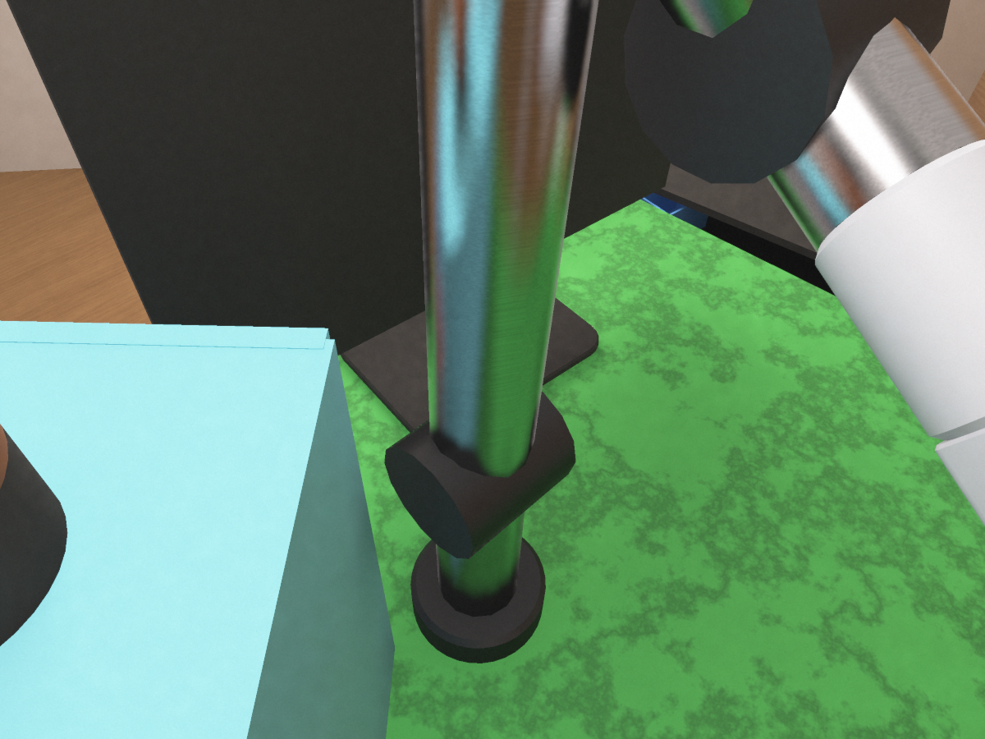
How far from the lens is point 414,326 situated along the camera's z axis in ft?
2.386

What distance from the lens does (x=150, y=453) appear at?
0.819 ft

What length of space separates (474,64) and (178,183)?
276 millimetres

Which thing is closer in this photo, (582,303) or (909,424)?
(909,424)

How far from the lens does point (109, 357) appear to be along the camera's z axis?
279mm

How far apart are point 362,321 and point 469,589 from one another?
9.36 inches

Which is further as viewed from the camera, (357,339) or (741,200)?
(741,200)

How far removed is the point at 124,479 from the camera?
0.795ft

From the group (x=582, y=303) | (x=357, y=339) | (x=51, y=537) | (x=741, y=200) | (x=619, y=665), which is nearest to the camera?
(x=51, y=537)

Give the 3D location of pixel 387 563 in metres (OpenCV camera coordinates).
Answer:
(-0.081, 0.151, 0.564)

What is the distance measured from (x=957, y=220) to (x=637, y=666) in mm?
407

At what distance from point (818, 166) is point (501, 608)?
375 mm

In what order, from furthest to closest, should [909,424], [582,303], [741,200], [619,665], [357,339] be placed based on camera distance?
1. [741,200]
2. [582,303]
3. [909,424]
4. [357,339]
5. [619,665]

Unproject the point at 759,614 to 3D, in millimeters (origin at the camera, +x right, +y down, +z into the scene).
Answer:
(200, 183, 542)

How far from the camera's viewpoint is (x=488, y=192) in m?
0.243

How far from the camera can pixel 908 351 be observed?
20.8 centimetres

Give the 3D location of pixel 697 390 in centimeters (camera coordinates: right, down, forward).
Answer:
(19.5, 2.0, 69.1)

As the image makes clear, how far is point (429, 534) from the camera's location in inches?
16.48

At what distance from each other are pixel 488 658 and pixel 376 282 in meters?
0.294

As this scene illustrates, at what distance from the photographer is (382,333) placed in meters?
0.719

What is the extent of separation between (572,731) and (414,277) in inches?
14.14

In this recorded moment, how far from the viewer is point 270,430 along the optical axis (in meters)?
0.257
